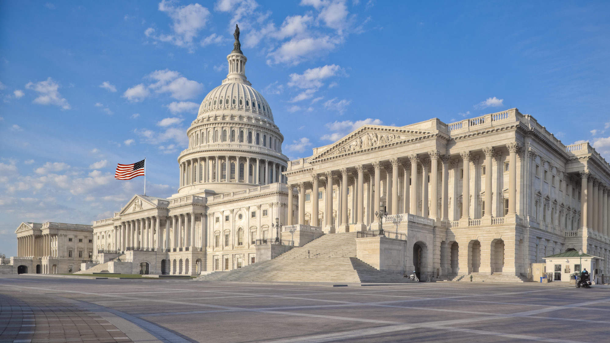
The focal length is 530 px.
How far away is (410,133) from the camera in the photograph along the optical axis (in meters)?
64.4

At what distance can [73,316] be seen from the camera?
624 inches

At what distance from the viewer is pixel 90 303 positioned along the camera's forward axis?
21.5 m

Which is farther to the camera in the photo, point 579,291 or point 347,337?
point 579,291

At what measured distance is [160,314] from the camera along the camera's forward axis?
17.2 metres

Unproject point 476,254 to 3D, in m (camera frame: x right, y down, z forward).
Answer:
(19.58, 9.45, 60.84)

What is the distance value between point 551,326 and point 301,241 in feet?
180

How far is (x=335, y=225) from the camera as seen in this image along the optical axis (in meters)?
78.1

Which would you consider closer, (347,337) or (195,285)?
(347,337)

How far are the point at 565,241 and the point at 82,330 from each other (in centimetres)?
6805

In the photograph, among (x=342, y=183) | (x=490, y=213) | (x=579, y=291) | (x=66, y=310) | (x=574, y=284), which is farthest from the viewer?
(x=342, y=183)

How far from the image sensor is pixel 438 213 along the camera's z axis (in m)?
64.2

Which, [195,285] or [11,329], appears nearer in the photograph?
[11,329]

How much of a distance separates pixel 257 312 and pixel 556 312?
11146 millimetres

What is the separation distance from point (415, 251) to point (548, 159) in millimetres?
20090

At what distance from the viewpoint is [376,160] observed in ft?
224

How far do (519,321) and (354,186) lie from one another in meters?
59.7

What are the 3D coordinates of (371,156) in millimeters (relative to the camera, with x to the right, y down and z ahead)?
(8568, -1900, 69312)

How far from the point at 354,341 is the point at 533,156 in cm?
5415

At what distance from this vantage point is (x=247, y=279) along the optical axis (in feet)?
171

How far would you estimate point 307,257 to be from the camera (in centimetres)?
5816

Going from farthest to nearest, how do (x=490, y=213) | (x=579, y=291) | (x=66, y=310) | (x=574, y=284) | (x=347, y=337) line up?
(x=490, y=213) → (x=574, y=284) → (x=579, y=291) → (x=66, y=310) → (x=347, y=337)

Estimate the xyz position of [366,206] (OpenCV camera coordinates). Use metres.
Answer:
(8.43, 4.75, 72.94)
